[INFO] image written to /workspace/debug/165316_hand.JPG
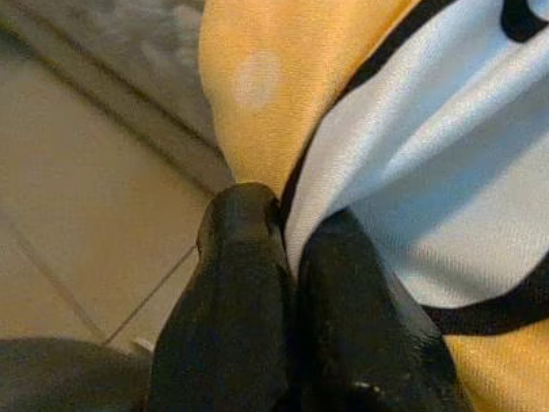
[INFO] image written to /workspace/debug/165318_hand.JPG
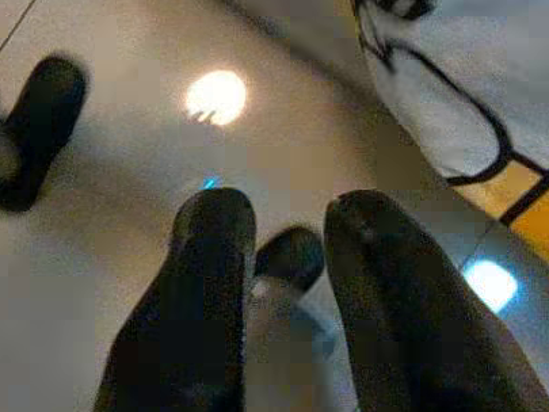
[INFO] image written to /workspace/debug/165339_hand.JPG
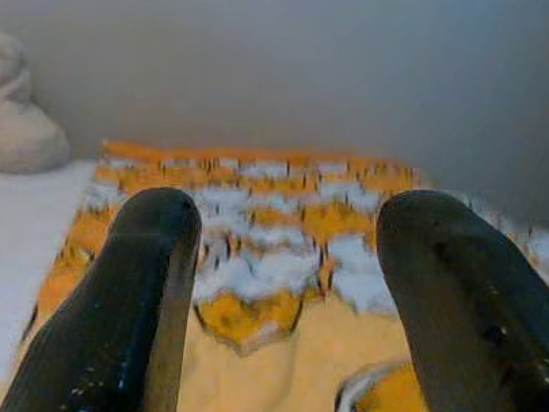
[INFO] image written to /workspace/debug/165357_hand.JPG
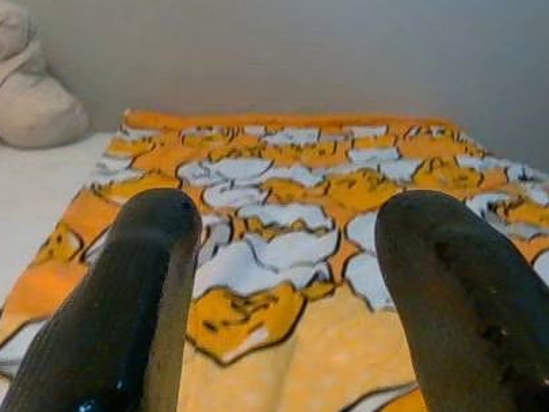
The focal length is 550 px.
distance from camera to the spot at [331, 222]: 0.738 meters
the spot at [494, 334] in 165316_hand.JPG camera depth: 0.093 meters
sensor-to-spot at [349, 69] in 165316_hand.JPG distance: 0.091 meters
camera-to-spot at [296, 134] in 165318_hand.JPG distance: 0.619 meters
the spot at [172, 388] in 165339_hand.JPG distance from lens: 0.081 meters
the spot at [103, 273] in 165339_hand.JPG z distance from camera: 0.073 meters
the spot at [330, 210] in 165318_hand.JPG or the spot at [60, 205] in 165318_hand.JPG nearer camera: the spot at [330, 210] in 165318_hand.JPG
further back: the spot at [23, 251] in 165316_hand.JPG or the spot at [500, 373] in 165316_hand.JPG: the spot at [23, 251] in 165316_hand.JPG
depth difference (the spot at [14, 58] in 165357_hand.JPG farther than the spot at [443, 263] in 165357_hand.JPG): 0.977 meters
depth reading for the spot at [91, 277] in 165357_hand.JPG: 0.073 meters
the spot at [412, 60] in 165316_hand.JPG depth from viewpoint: 0.082 meters
